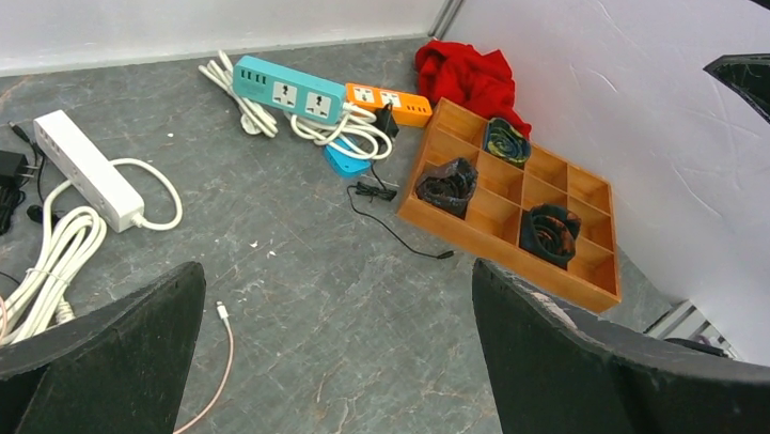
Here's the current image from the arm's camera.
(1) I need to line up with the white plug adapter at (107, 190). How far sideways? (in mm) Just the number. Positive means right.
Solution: -253
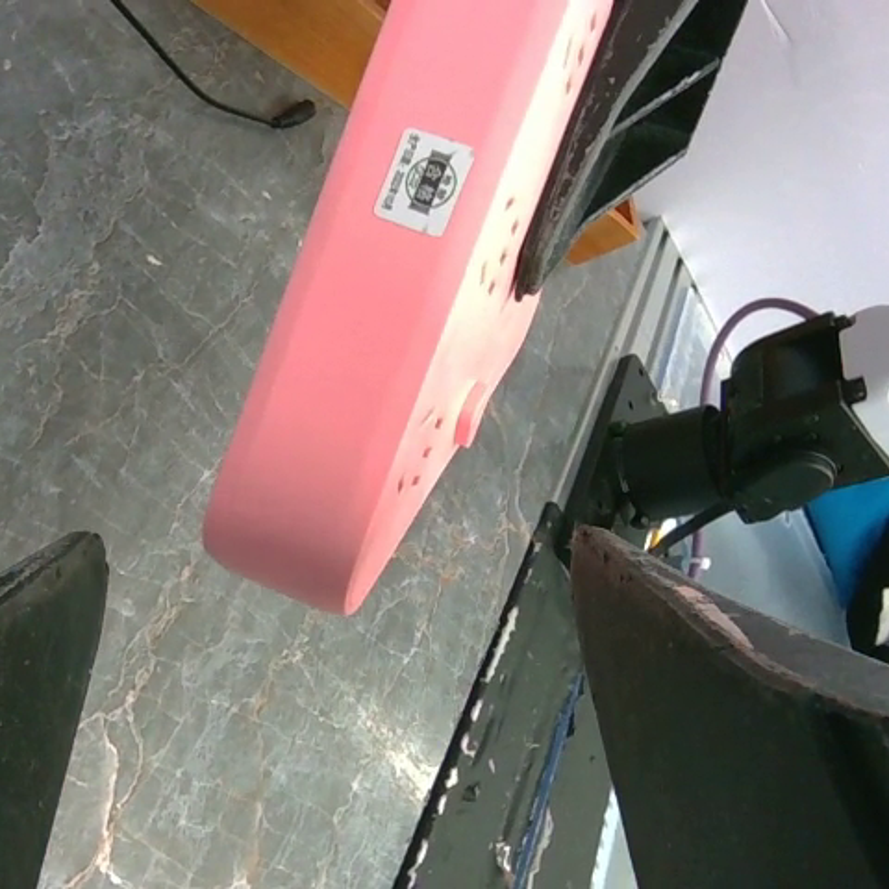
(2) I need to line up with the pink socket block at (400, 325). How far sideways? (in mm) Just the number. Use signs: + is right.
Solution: 11
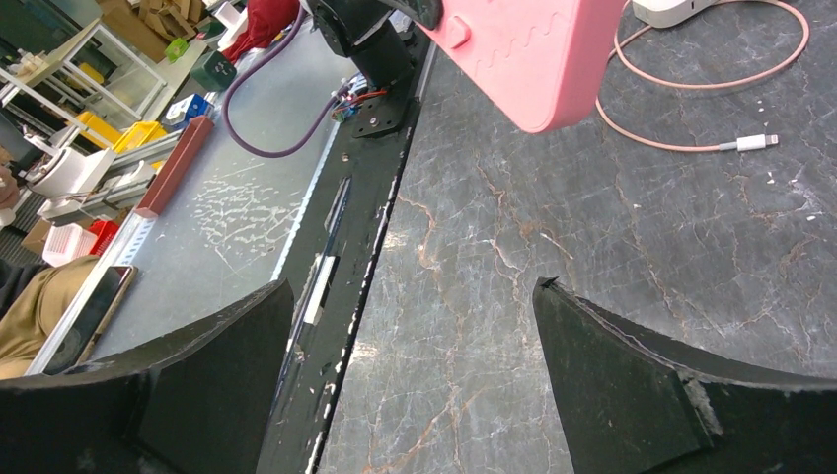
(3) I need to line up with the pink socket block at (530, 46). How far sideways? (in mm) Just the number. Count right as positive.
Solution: 50
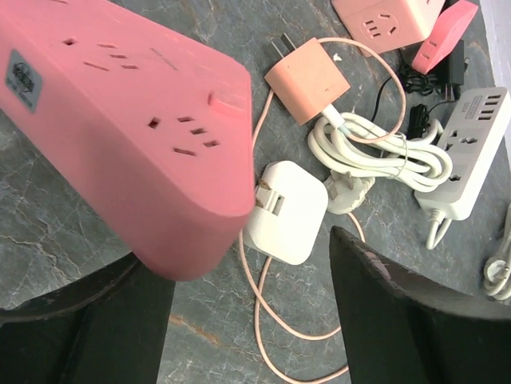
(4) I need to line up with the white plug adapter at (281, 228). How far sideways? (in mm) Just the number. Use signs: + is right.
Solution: 18
